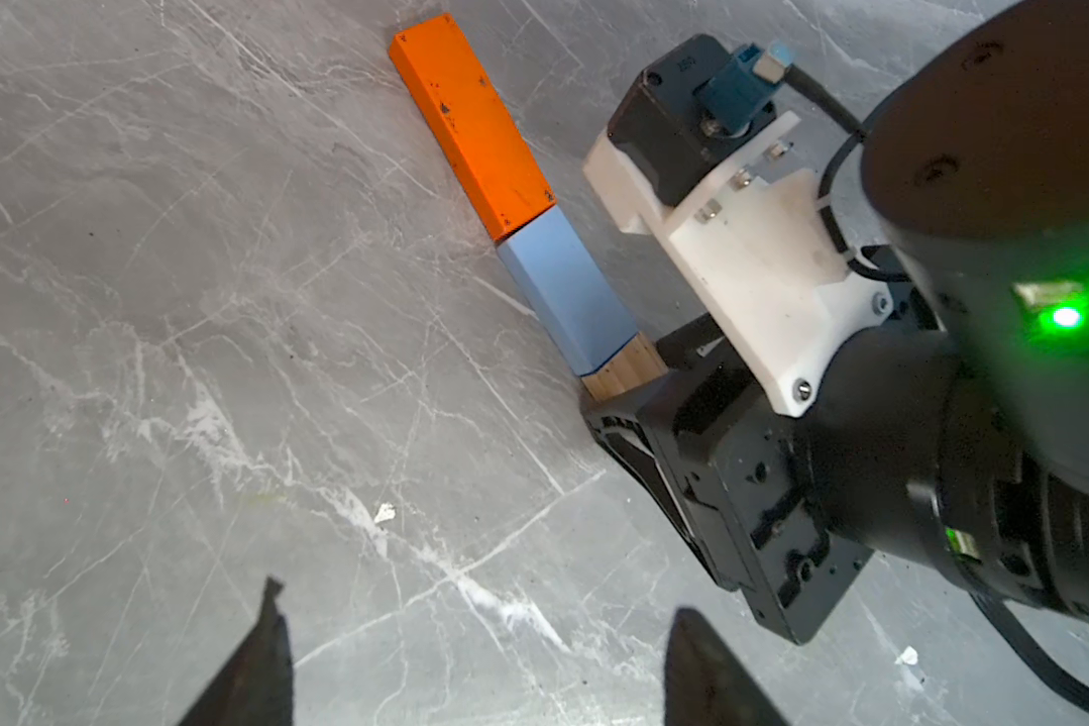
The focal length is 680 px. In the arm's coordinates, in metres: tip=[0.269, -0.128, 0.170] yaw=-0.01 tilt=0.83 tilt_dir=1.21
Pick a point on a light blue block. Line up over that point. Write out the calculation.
Light blue block: at (583, 314)
Going straight down, the gripper lands at: (330, 552)
Offset right in the image ≈ 0.094 m
Offset up in the image ≈ 0.083 m
Image right, in the arm's axes = (cos(yaw), sin(yaw)) = (cos(-0.01), sin(-0.01)) = (1.000, -0.010)
Image up, in the arm's axes = (-sin(yaw), cos(yaw)) = (0.010, 1.000)
Move = offset right × image right + offset up × image up = 0.094 × (1.000, -0.010) + 0.083 × (0.010, 1.000) = (0.095, 0.082) m
New position = tip + move = (0.269, -0.128) + (0.095, 0.082) = (0.364, -0.046) m
Distance to move = √(0.095² + 0.082²) = 0.125 m
Lined up already (within 0.02 m)? 0.125 ≥ 0.02, so no
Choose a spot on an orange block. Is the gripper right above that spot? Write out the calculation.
Orange block: at (497, 167)
Going straight down, the gripper lands at: (330, 552)
Offset right in the image ≈ 0.056 m
Offset up in the image ≈ 0.138 m
Image right, in the arm's axes = (cos(yaw), sin(yaw)) = (cos(-0.01), sin(-0.01)) = (1.000, -0.010)
Image up, in the arm's axes = (-sin(yaw), cos(yaw)) = (0.010, 1.000)
Move = offset right × image right + offset up × image up = 0.056 × (1.000, -0.010) + 0.138 × (0.010, 1.000) = (0.057, 0.137) m
New position = tip + move = (0.269, -0.128) + (0.057, 0.137) = (0.326, 0.009) m
Distance to move = √(0.057² + 0.137²) = 0.148 m
Lined up (within 0.02 m)? 0.148 ≥ 0.02, so no
